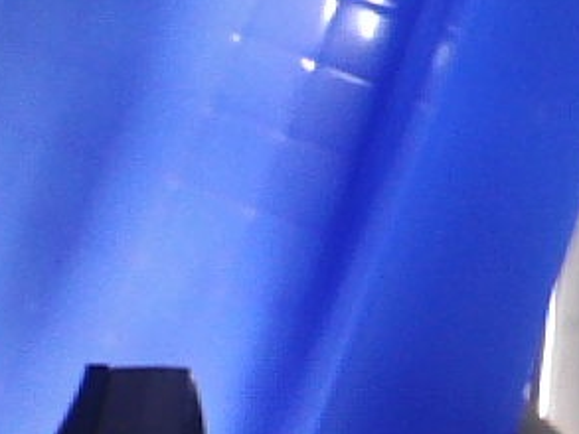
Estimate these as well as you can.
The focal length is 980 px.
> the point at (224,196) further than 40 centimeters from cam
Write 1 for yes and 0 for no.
0
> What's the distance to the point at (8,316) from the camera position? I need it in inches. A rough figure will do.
about 10 inches
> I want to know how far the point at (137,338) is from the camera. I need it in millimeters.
about 249 millimeters
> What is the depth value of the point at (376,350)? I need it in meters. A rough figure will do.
about 0.08 meters
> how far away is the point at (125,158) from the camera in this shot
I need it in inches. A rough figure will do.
about 10 inches
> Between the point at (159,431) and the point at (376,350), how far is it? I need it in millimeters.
about 26 millimeters
